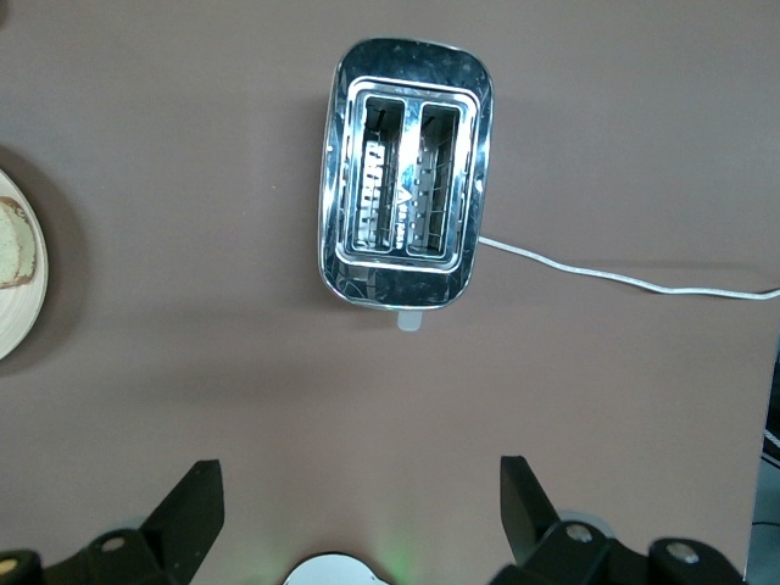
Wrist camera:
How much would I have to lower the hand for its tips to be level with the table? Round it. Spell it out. forty-seven centimetres
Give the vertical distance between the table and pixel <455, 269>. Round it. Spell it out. eighteen centimetres
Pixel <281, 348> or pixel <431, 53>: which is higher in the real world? pixel <431, 53>
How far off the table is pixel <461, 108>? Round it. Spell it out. eighteen centimetres
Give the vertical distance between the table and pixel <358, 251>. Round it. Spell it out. eighteen centimetres
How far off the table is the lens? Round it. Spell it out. sixty-three centimetres
